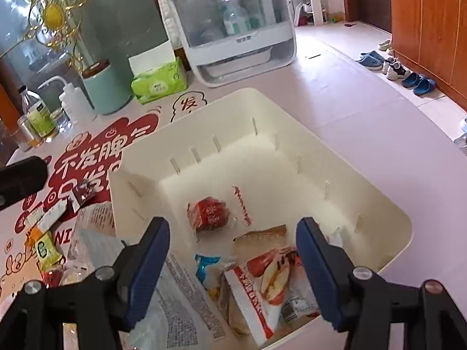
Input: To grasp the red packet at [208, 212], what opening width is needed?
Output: 50 mm.
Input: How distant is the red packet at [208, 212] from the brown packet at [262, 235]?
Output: 69 mm.
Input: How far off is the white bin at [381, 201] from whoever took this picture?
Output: 200 mm.
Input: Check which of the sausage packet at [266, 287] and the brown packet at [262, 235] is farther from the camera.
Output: The brown packet.
